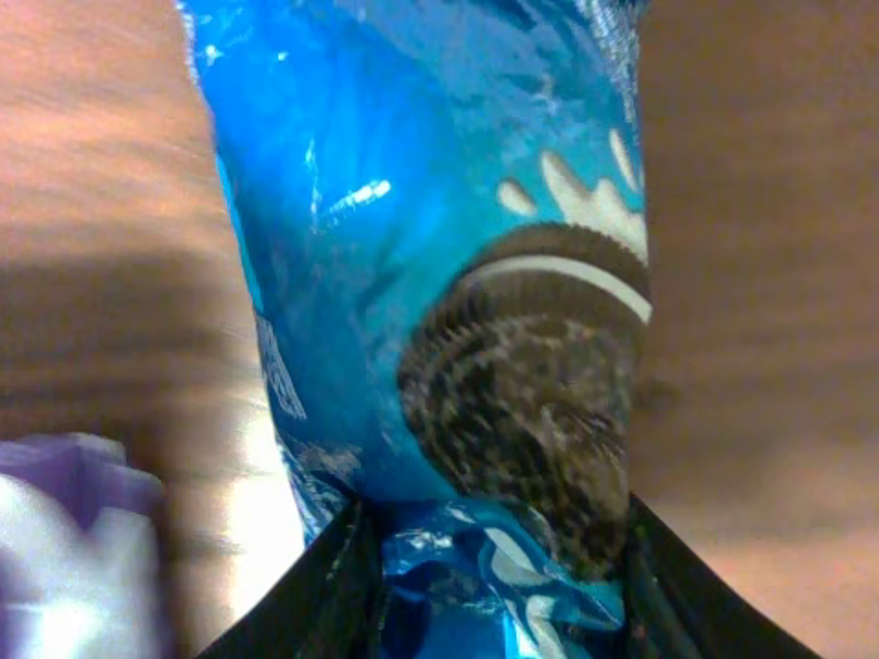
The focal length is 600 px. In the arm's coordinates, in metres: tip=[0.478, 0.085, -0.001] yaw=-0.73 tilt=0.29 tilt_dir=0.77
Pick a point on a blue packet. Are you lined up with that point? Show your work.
Blue packet: pixel (423, 119)
Spot straight below the gripper: (476, 545)
Offset right in the picture ≈ -0.006 m
Offset up in the picture ≈ 0.061 m
Picture right, in the arm's axes = (cos(yaw), sin(yaw)) = (cos(-0.73), sin(-0.73)) = (0.745, -0.667)
Picture up, in the arm's axes = (-sin(yaw), cos(yaw)) = (0.667, 0.745)
Move = offset right × picture right + offset up × picture up = -0.006 × (0.745, -0.667) + 0.061 × (0.667, 0.745) = (0.036, 0.049) m
Target = tip + move = (0.478, 0.085) + (0.036, 0.049) = (0.514, 0.134) m
Length of the move = √(0.036² + 0.049²) = 0.061 m
Lined up (within 0.02 m)? 0.061 ≥ 0.02, so no
